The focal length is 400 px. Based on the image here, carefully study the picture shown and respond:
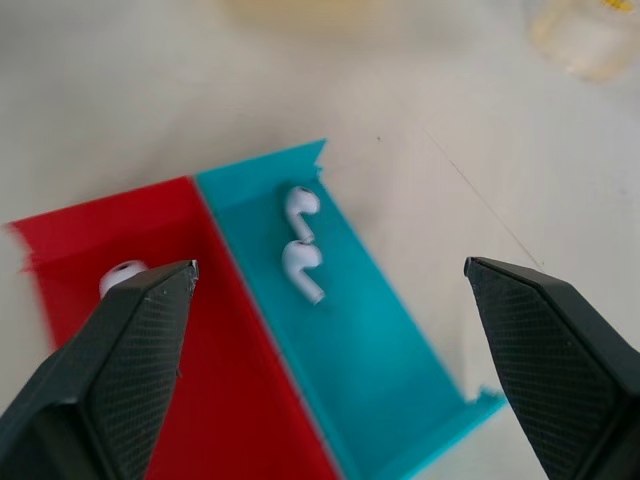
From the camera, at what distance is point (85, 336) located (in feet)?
0.21

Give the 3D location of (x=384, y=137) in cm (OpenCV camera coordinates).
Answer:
(5.2, -7.2, 29.0)

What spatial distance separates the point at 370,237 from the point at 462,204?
79 millimetres

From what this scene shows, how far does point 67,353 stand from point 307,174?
18.4 centimetres

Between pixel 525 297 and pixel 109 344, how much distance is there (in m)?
0.07

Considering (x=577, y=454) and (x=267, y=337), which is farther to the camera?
(x=267, y=337)

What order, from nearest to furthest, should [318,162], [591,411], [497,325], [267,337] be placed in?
1. [591,411]
2. [497,325]
3. [267,337]
4. [318,162]

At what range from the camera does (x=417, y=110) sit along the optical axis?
314 millimetres

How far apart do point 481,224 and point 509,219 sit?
25 mm

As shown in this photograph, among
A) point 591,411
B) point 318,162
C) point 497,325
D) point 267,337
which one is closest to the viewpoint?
point 591,411

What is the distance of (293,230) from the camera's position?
21.7cm

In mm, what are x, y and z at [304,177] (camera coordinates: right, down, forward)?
(-5, -35, 235)

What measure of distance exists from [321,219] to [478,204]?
0.394 ft

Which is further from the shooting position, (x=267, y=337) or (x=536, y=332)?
(x=267, y=337)

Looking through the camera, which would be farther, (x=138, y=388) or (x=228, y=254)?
(x=228, y=254)

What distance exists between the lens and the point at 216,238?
7.28 inches

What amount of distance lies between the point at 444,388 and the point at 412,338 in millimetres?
28

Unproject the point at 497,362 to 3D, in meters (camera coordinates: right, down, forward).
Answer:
(0.042, 0.029, 0.089)

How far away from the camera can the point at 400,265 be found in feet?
0.76

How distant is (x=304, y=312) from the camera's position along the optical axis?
19.4 centimetres

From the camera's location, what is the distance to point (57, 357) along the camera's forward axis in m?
0.06

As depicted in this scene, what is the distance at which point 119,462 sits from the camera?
0.06 meters

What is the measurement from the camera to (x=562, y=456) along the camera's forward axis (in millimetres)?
66
